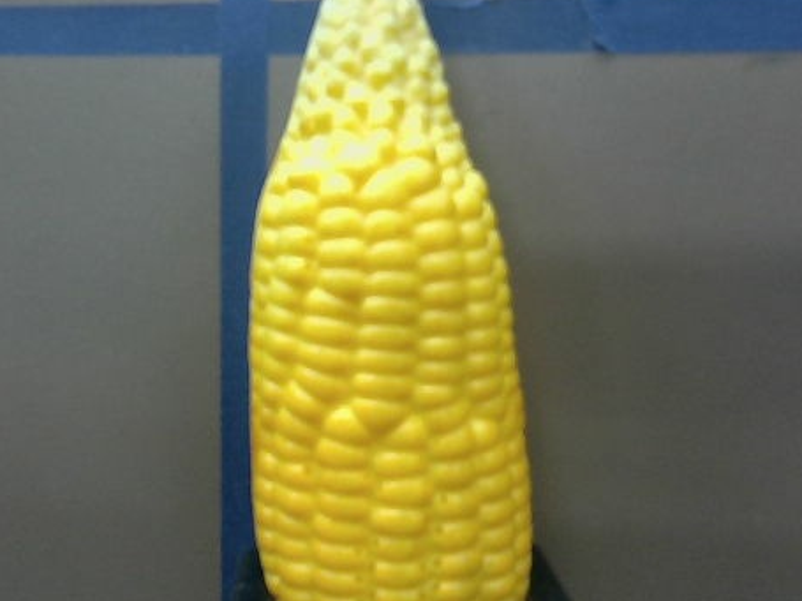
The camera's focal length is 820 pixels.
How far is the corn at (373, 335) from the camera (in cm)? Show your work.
True span ≈ 3.8 cm
Opposite edges: (250, 338), (511, 333)
Apparent span = √((511 - 250)² + (338 - 333)²) = 261 px
Distance from the camera = focal length · true span / apparent span = 820 · 3.8 / 261 = 11.9 cm
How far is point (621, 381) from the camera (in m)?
0.156
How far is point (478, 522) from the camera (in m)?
0.115
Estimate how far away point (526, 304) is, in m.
0.159
